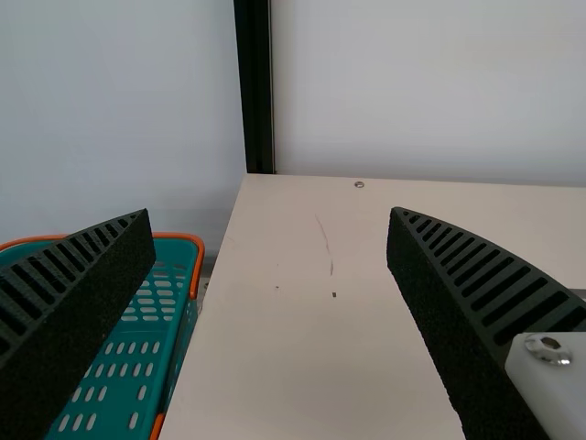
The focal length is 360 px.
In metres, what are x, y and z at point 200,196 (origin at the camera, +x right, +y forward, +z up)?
(-0.159, 0.610, 0.030)

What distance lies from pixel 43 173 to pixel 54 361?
639 mm

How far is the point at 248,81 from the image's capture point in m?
0.46

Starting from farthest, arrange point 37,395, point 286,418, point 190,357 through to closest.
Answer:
point 190,357, point 286,418, point 37,395

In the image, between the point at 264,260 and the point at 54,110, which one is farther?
the point at 54,110

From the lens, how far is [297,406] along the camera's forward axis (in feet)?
0.90

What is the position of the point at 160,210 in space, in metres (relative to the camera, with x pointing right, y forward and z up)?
(-0.234, 0.630, 0.007)

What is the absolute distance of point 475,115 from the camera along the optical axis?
0.52 m

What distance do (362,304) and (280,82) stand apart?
1.053 feet

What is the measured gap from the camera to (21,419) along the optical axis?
7.0 centimetres

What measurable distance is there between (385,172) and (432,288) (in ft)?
1.64

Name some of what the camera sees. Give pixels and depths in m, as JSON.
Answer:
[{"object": "upright black post", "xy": [255, 92], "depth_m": 0.471}]

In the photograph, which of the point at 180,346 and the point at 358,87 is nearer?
the point at 180,346

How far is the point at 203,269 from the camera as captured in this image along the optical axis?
60.8 cm

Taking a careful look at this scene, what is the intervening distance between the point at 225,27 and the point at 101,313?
0.45 m

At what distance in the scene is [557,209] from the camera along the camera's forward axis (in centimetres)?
47.9

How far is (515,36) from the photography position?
454 millimetres

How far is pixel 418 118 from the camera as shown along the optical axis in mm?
522
